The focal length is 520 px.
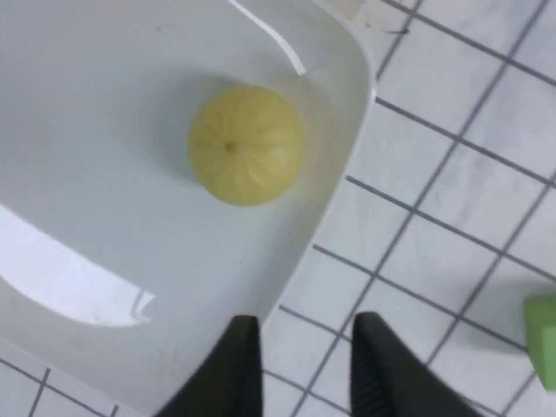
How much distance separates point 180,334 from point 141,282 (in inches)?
1.42

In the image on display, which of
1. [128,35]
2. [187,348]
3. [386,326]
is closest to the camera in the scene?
[386,326]

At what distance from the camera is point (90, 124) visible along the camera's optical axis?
0.274 m

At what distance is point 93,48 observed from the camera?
26.3 cm

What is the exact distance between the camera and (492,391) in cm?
27.5

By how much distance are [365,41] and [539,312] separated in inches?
5.89

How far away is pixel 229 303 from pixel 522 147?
16.5 cm

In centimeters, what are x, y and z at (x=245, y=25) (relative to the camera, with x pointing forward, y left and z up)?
(24.5, 1.5, 8.5)

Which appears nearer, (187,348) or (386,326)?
(386,326)

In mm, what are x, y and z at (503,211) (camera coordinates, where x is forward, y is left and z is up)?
(254, -109, -2)

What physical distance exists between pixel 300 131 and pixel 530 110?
106 millimetres

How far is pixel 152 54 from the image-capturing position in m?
0.258

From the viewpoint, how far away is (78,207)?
28.7 cm

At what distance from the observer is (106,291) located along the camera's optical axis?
0.295 m

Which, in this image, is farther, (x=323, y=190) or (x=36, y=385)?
(x=36, y=385)

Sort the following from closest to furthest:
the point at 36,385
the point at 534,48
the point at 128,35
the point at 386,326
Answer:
the point at 386,326
the point at 534,48
the point at 128,35
the point at 36,385

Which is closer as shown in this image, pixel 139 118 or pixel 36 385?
pixel 139 118

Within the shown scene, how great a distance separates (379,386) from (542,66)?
0.201 metres

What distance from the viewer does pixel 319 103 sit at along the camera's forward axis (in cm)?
24.6

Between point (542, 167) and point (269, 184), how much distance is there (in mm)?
129

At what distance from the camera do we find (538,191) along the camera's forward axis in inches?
9.81

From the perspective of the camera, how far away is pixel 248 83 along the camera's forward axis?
253 millimetres

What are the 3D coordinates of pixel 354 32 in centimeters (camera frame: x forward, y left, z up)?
(22.1, -3.2, 7.4)
